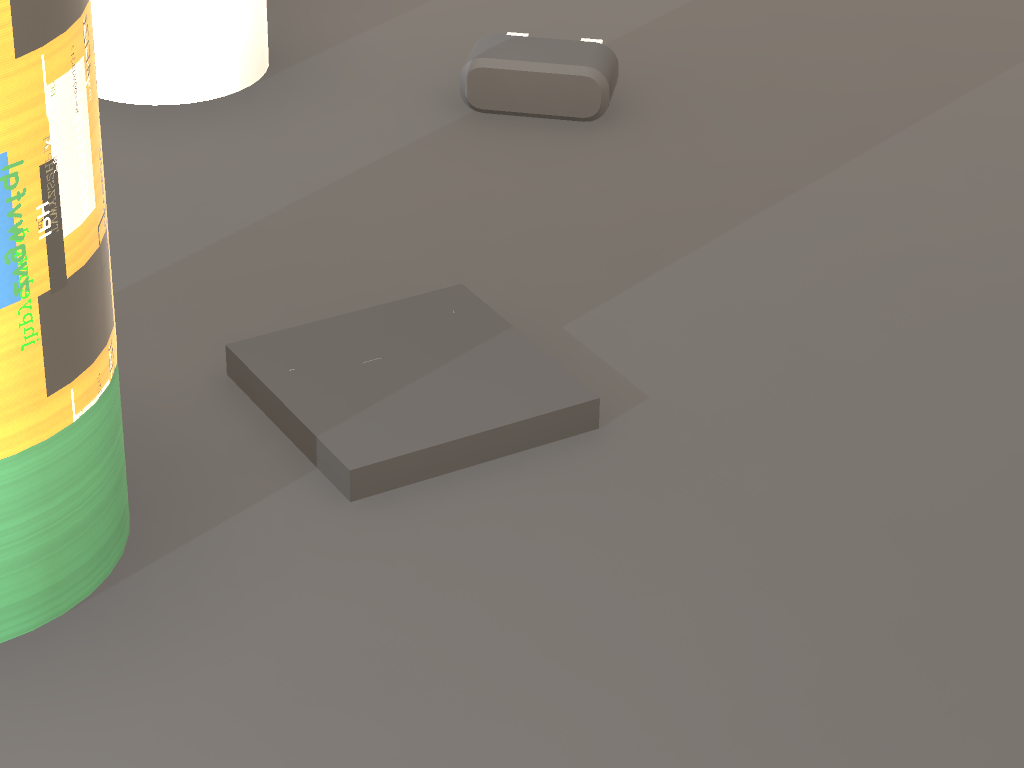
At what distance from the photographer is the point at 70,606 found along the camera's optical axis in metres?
0.47

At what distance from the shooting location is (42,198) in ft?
1.42

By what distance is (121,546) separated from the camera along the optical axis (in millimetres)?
490

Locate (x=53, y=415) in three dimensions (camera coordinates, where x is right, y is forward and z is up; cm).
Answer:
(-8.6, 45.3, -0.6)

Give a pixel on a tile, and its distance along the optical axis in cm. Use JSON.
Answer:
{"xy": [410, 390], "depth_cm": 53.4}

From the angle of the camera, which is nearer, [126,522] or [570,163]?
[126,522]

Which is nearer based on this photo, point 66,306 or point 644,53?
point 66,306

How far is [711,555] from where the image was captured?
49.4 cm

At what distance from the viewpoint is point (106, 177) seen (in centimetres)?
64.6

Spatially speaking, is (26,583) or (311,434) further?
(311,434)

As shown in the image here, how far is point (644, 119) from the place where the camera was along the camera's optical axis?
684mm

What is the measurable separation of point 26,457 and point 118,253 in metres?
0.16

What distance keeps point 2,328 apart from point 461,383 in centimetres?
13.1

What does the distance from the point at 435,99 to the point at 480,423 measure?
19.4 centimetres

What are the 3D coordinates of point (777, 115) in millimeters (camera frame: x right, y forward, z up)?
(75, 688, 76)

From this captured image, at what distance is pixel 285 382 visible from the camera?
1.761 ft

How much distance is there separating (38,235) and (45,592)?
2.94 inches

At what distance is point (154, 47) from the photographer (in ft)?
2.23
